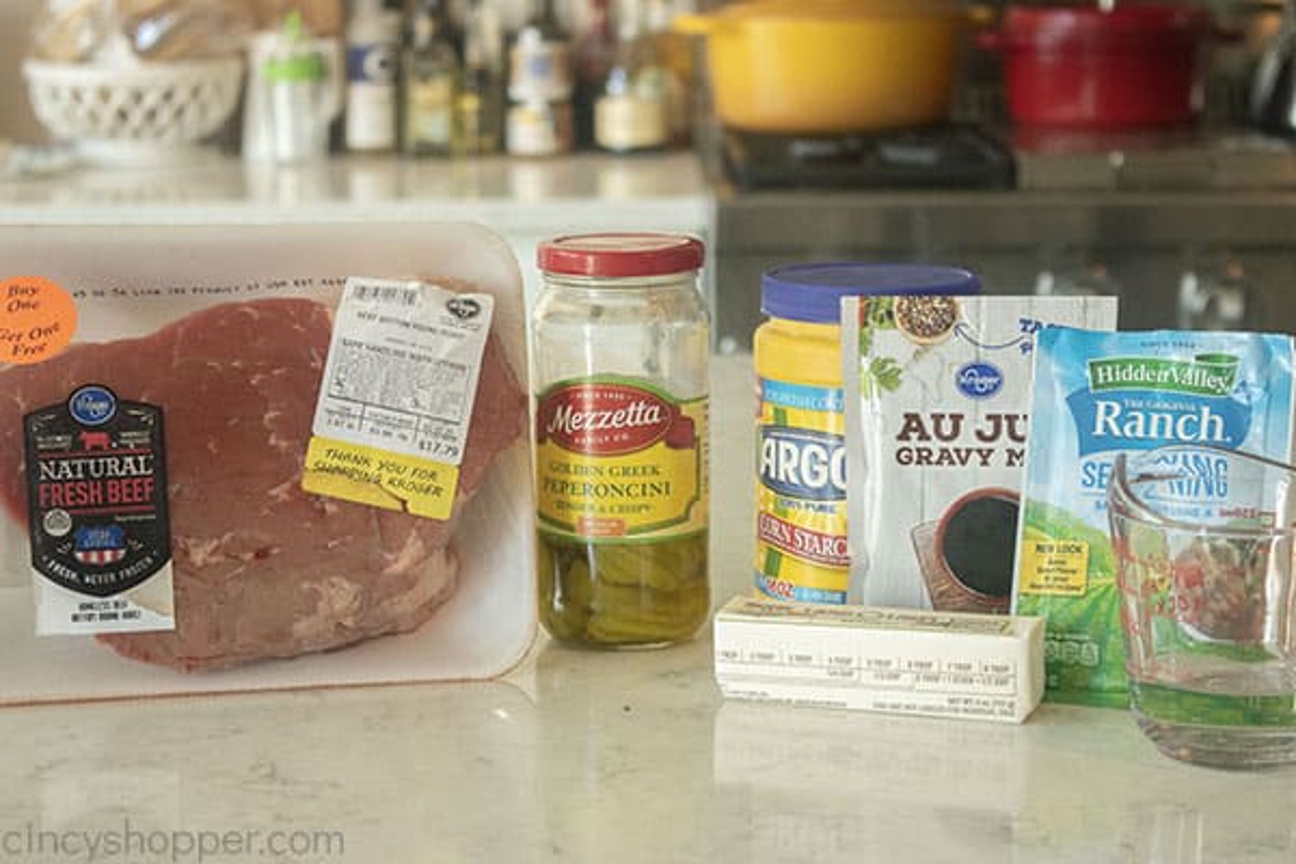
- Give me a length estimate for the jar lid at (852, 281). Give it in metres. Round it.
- 0.1 meters
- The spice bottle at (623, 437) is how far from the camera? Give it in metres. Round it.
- 1.2 meters
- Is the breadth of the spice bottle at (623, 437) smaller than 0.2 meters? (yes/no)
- yes
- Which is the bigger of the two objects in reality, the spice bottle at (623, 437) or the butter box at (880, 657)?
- the spice bottle
